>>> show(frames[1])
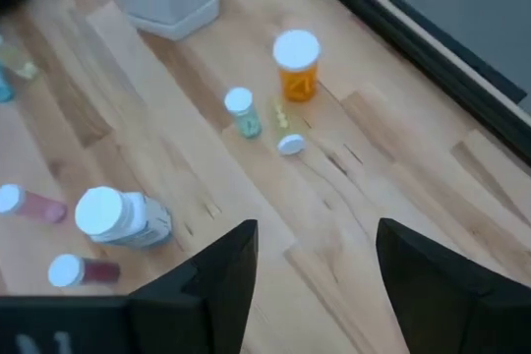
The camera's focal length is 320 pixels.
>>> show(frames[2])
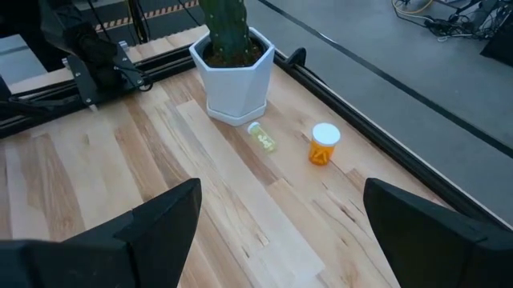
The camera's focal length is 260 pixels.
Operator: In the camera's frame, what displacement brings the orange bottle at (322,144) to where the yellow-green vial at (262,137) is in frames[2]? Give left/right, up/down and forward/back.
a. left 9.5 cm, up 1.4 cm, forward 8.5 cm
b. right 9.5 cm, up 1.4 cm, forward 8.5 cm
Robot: a.
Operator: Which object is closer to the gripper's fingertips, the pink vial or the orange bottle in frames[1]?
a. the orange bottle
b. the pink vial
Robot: a.
